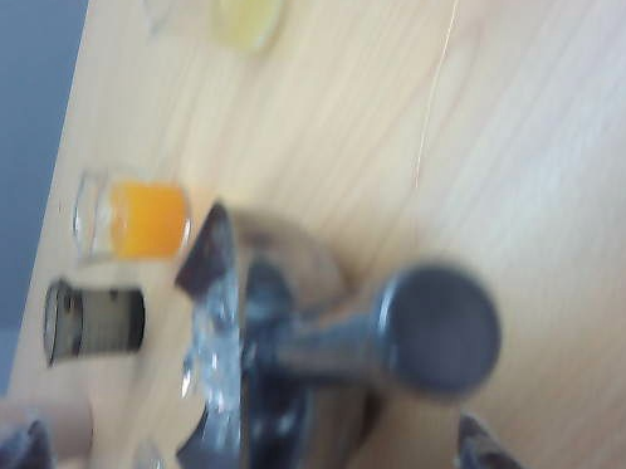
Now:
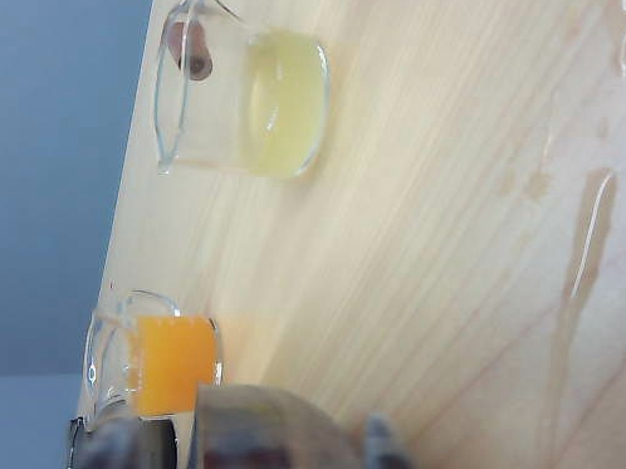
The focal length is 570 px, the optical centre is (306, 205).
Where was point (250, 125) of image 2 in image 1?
[221, 4]
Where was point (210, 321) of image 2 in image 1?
[180, 186]
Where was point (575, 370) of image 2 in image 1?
[440, 111]
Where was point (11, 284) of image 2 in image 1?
out of view
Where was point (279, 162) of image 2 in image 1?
[245, 35]
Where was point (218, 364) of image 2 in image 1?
[187, 222]
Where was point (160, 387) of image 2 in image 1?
[140, 233]
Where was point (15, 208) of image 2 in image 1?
out of view
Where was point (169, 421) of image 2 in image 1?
[137, 288]
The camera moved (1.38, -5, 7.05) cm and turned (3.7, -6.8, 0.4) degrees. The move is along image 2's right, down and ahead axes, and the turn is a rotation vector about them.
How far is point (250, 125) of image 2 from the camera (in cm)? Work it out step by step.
Same point in image 1: (221, 4)
Lens distortion: small
Corrected for the turn = (221, 4) rotated by (-3.7, 6.8, -0.4) degrees = (289, 47)
Disparity in y = 47 − 125 = -78 px
Pixels from centre = 47 − 205 = -158 px
Depth = (focal length × move down − pixels from centre × move ahead) / disparity = (570 × (-5) − (-158) × 7.05) / (-78) = (-2850 − (-1113.9)) / (-78) = -1736.1 / (-78) = 22.3 cm
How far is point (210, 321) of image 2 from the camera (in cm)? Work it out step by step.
Same point in image 1: (180, 186)
Lens distortion: small
Corrected for the turn = (180, 186) rotated by (-3.7, 6.8, -0.4) degrees = (249, 224)
Disparity in y = 224 − 321 = -97 px
Pixels from centre = 224 − 205 = 19 px
Depth = (focal length × move down − pixels from centre × move ahead) / disparity = (570 × (-5) − 19 × 7.05) / (-97) = (-2850 − 133.95) / (-97) = -2983.95 / (-97) = 30.8 cm
